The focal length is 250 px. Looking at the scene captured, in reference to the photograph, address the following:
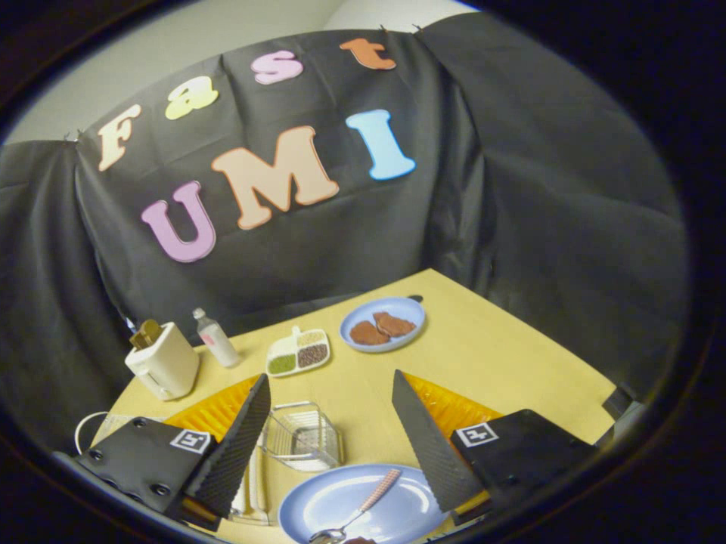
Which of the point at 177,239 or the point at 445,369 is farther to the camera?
the point at 177,239

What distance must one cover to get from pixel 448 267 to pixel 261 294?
29.43 inches

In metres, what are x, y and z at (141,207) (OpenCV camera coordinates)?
(-0.886, -0.325, 0.671)

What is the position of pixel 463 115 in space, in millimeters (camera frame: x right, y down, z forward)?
(463, -765, 789)

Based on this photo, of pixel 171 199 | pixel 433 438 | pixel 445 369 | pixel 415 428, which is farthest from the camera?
pixel 171 199

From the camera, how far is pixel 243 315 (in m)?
0.890

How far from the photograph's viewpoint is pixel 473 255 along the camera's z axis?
933 mm

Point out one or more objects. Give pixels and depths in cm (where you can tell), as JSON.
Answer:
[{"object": "small bottle", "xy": [215, 338], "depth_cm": 53.0}, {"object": "cream toaster", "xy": [165, 363], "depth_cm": 43.1}, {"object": "small clear wire basket", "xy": [303, 437]}, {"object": "light blue plate", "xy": [342, 505]}, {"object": "yellow table", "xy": [509, 355], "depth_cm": 35.8}]

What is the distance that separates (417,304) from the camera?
578mm

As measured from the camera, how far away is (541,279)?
78.7cm

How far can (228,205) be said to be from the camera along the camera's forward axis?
0.772 metres

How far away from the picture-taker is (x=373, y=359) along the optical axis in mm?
474

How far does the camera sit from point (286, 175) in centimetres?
78.9

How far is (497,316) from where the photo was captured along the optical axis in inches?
18.65

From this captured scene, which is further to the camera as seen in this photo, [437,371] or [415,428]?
[437,371]

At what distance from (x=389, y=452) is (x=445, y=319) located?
0.344m

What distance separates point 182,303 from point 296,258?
0.535 m

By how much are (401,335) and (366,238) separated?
485 millimetres
